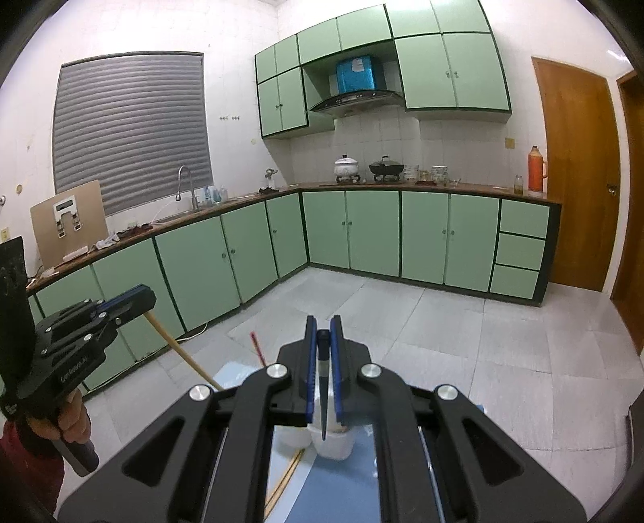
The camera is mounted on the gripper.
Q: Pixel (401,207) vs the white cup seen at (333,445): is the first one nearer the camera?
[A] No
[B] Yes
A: [A]
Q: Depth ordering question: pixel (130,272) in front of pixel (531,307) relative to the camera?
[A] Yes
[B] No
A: [A]
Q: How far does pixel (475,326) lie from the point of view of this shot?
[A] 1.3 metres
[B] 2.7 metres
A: [A]
